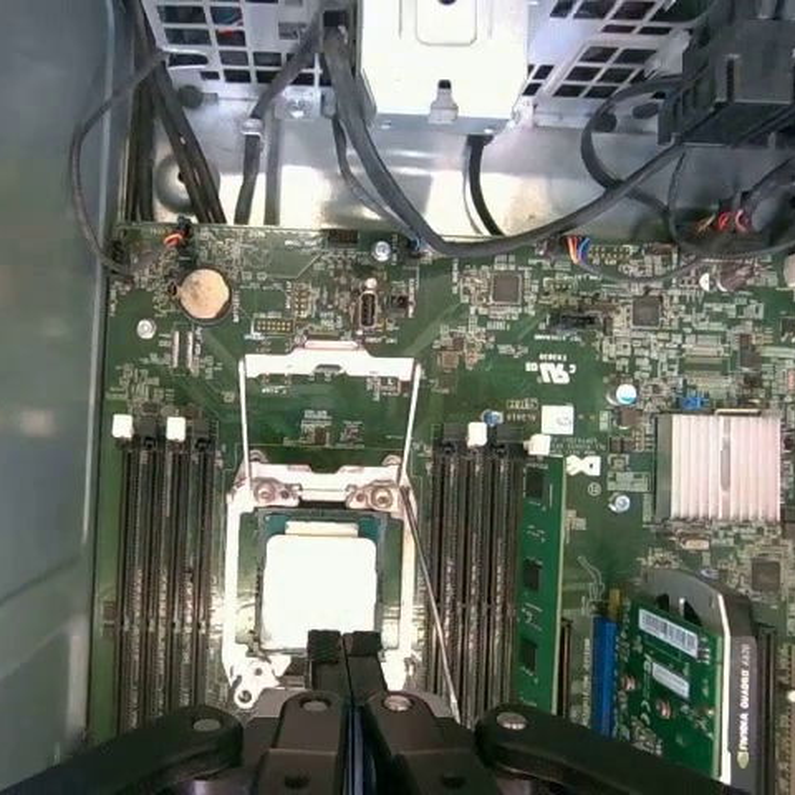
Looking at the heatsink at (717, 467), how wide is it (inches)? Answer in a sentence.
To grasp the heatsink at (717, 467), the gripper must open about 1.9in.

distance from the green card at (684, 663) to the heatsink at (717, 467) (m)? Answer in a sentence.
The actual distance between the green card at (684, 663) and the heatsink at (717, 467) is close to 0.085m.

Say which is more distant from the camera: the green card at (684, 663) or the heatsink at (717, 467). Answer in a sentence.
Depth comparison of the green card at (684, 663) and the heatsink at (717, 467): the farther is the heatsink.

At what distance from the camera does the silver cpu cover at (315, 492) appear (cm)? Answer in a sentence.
Looking through the camera, the silver cpu cover at (315, 492) is about 25.8cm away.

